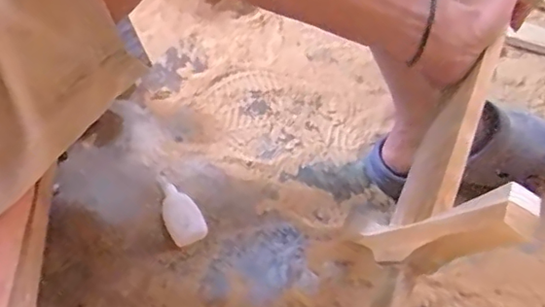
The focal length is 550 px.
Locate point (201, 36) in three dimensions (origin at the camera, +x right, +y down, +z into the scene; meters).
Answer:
(-0.110, -0.182, 0.855)

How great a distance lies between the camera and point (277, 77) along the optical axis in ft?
2.67

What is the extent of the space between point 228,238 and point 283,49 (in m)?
0.34

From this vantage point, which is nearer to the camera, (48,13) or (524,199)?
(524,199)

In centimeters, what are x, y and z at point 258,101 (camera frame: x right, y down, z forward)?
(-2.0, -7.5, 79.5)

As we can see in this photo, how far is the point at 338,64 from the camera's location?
0.86 m

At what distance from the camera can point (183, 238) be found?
0.65 m

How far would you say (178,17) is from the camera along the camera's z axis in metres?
0.88

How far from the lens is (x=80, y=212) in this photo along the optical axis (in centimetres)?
67.1

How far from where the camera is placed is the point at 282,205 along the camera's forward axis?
69.9cm

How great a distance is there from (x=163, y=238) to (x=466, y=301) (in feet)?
1.20

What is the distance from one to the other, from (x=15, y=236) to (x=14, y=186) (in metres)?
0.04

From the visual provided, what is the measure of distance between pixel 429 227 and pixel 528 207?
2.91 inches

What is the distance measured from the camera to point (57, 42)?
40.0 centimetres

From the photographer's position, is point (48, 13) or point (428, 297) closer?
point (48, 13)

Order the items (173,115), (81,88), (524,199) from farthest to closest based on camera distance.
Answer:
(173,115) → (81,88) → (524,199)

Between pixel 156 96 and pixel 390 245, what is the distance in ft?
1.55

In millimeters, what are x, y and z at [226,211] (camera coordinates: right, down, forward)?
(-58, 72, 686)

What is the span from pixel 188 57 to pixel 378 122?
0.31 m

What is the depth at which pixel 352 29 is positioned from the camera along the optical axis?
0.41 meters

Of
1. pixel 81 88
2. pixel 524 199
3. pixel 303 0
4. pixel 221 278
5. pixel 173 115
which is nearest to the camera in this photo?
pixel 524 199

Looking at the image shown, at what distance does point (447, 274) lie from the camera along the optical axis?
2.119 ft

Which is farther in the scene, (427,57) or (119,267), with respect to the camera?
(119,267)
